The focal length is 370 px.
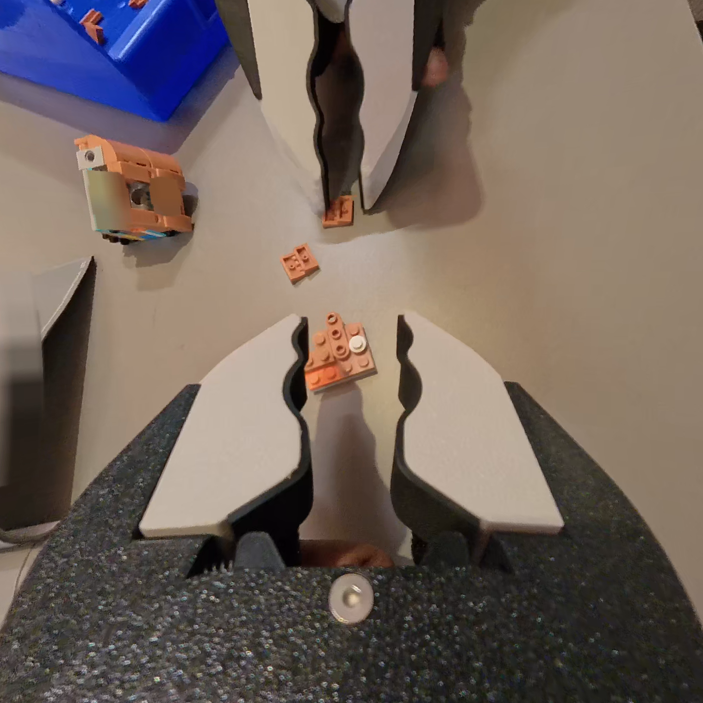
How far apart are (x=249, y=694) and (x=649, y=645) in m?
0.051

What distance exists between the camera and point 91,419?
0.667 ft

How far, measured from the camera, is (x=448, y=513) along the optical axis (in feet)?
0.217

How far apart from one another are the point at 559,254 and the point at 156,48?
0.255 metres

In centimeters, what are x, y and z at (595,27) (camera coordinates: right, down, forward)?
(13.3, -17.7, 19.8)

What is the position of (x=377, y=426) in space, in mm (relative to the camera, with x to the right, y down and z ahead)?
(12, 33, 166)

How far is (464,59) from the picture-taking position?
0.700 feet

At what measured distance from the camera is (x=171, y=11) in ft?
0.704

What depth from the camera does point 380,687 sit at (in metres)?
0.043

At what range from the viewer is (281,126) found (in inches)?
6.69

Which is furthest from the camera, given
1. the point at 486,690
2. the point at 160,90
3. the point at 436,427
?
the point at 160,90

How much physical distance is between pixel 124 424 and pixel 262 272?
0.355 ft

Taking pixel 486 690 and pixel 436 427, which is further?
pixel 436 427

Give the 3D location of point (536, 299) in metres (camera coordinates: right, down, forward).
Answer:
(0.082, -0.024, 0.165)

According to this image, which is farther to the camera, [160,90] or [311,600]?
[160,90]

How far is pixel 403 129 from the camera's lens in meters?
0.170

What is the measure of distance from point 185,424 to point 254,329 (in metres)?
0.118

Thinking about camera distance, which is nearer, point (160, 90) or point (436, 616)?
point (436, 616)

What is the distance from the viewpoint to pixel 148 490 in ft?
0.226

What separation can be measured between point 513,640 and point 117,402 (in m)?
0.214

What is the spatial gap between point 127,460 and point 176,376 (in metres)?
0.134

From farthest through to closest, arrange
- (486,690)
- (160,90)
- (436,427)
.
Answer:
(160,90) → (436,427) → (486,690)

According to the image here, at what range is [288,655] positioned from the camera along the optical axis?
0.046 meters
